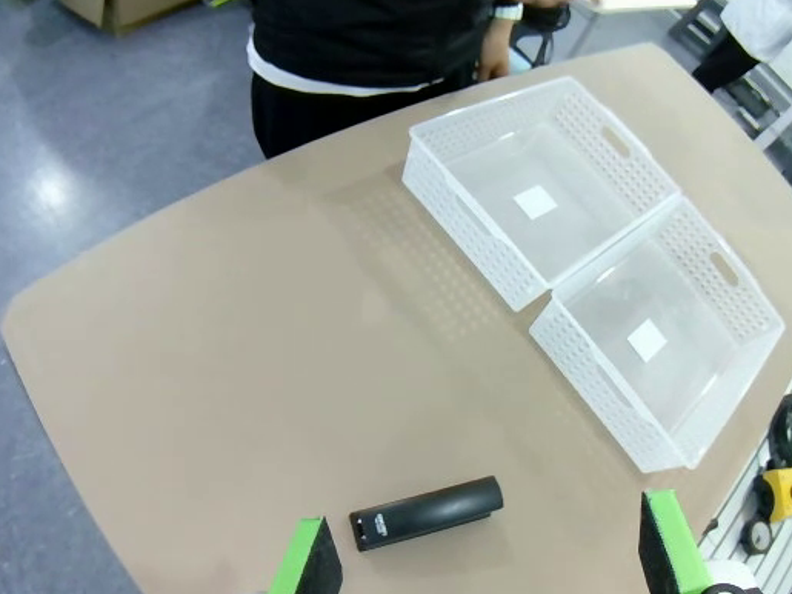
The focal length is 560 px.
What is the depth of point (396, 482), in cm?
46.2
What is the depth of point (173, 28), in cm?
177.0
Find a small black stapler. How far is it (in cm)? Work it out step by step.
Location: (426, 513)
Opposite edges: (354, 533), (502, 493)
Span in the image = √((502 - 354)² + (533 - 493)²) = 153 px
Physical span ≈ 11.9 cm
Depth = focal length · physical span / span in the image = 560 · 11.9 / 153 = 43.6 cm
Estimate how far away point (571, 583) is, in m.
0.472
